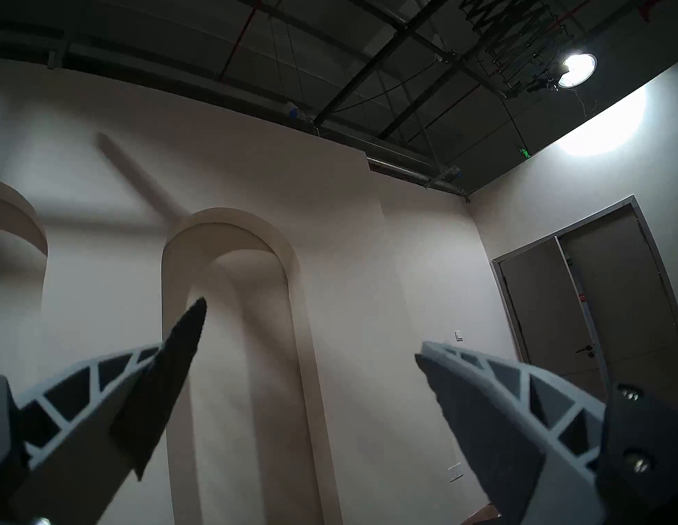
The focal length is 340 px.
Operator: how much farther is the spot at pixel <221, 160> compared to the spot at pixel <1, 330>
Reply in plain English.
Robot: The camera's distance to the spot at pixel <221, 160> is greater than its distance to the spot at pixel <1, 330> by 0.83 metres.
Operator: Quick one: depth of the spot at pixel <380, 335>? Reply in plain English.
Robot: The range from the camera to the spot at pixel <380, 335> is 2.17 metres.
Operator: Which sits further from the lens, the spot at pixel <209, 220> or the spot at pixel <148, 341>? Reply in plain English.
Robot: Between the spot at pixel <148, 341> and the spot at pixel <209, 220>, the greater distance from the camera belongs to the spot at pixel <209, 220>.
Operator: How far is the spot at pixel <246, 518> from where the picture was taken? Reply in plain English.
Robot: From the viewpoint of this photo, the spot at pixel <246, 518> is 1.47 metres away.
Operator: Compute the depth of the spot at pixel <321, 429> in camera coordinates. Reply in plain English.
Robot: The distance from the camera to the spot at pixel <321, 429> is 1.74 metres.
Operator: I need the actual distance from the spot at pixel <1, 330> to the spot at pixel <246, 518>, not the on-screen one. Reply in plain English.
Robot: Measured point to point, the spot at pixel <1, 330> and the spot at pixel <246, 518> are 1.41 metres apart.
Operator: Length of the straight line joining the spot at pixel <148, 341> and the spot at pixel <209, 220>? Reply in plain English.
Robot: The distance of the spot at pixel <148, 341> from the spot at pixel <209, 220> is about 0.80 metres.
